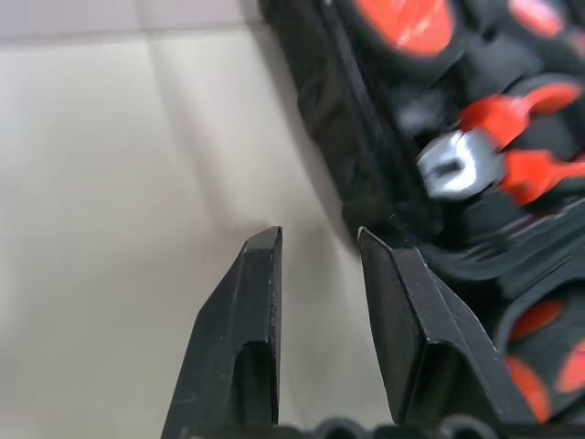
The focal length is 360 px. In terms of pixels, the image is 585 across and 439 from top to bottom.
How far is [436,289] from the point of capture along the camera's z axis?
6.8cm

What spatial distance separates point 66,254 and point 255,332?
0.182 ft

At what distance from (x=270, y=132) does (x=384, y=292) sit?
0.208 feet

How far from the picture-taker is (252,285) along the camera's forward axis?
0.069 metres

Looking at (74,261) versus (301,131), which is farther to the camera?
(301,131)

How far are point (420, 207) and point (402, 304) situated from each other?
38 mm

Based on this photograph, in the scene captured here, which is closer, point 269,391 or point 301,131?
point 269,391

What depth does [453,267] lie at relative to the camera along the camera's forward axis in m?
0.096

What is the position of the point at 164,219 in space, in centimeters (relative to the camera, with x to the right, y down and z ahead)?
(-3.4, -0.1, 9.6)

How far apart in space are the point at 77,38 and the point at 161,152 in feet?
0.128

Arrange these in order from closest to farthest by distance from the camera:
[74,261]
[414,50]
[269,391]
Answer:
[269,391]
[74,261]
[414,50]

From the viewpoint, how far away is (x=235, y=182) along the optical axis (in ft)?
0.348

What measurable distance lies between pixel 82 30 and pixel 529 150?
0.145 metres

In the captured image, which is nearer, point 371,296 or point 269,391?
point 269,391

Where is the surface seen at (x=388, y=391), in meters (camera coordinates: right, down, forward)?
(0.020, 0.036, 0.076)

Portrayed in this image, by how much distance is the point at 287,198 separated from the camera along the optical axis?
111 millimetres

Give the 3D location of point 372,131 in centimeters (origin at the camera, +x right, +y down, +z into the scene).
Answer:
(2.1, -2.4, 9.3)

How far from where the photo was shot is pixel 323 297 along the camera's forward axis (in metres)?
0.105

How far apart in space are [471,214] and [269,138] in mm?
66

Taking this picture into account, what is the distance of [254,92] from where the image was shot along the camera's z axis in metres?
0.116

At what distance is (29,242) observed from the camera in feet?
0.274

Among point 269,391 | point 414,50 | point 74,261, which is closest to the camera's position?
point 269,391

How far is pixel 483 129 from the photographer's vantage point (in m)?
0.114
